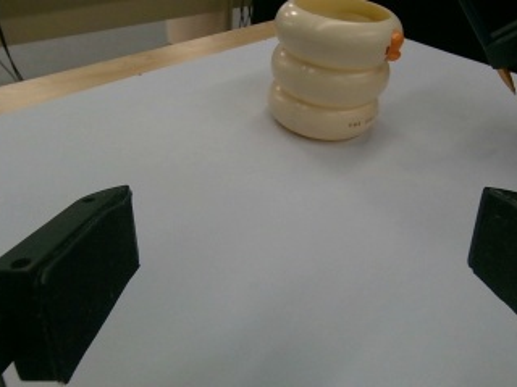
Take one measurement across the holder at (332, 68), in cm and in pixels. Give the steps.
Real size ≈ 9.4 cm
Opposite edges: (271, 67), (387, 72)
Size in pixels = √((387 - 271)² + (72 - 67)²) = 116 px
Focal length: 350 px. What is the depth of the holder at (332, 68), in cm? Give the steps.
Distance from the camera = focal length × real size / size in pixels = 350 × 9.4 / 116 = 28.4 cm
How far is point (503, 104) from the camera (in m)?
0.393
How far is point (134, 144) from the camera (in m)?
0.287
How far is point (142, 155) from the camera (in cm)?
27.7
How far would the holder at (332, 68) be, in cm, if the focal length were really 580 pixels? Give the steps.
Distance from the camera = focal length × real size / size in pixels = 580 × 9.4 / 116 = 47.0 cm
